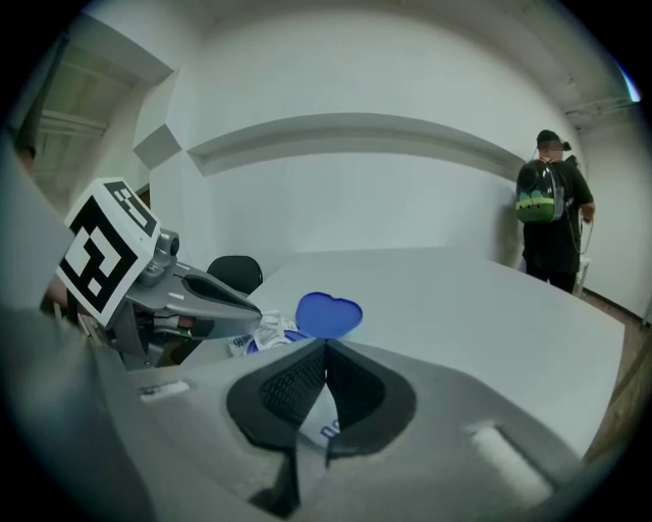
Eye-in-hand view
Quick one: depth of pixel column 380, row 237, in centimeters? About 84.7cm
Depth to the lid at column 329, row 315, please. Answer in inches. About 8.8in
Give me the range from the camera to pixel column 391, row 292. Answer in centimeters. About 35.9cm
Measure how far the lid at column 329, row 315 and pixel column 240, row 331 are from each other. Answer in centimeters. About 12.6cm
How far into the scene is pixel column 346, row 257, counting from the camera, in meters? About 0.703m
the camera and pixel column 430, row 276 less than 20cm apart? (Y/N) N
